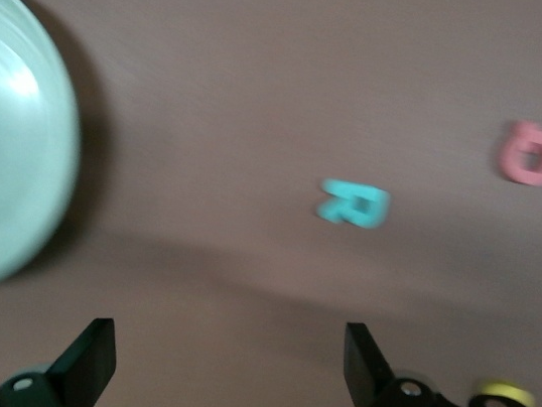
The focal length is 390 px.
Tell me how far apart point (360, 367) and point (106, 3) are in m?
0.24

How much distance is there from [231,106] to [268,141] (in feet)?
0.10

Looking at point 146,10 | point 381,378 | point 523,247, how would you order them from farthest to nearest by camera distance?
point 523,247 → point 146,10 → point 381,378

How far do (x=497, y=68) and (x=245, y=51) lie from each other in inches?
6.01

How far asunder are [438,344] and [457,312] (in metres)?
0.03

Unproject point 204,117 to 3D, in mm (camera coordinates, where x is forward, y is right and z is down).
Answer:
(241, -42, -54)

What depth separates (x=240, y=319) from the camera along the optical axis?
0.26 metres

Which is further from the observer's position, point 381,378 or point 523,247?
point 523,247

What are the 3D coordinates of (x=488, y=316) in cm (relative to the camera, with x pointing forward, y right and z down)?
(26.2, 14.2, 7.4)

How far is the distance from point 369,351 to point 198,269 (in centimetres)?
15.0

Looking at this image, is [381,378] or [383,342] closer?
[381,378]

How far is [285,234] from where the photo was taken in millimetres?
252

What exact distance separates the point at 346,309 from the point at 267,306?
0.05m

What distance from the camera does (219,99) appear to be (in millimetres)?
239

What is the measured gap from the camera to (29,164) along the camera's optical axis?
0.779ft

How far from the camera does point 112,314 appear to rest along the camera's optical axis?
0.26 m

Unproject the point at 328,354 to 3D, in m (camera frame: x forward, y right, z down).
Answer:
(0.265, 0.039, 0.101)

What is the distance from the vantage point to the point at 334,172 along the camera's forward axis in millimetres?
247

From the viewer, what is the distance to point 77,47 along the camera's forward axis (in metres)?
0.23

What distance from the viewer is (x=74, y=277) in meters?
0.26

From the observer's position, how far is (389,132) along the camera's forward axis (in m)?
0.24

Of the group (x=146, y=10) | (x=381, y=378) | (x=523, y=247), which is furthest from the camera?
(x=523, y=247)
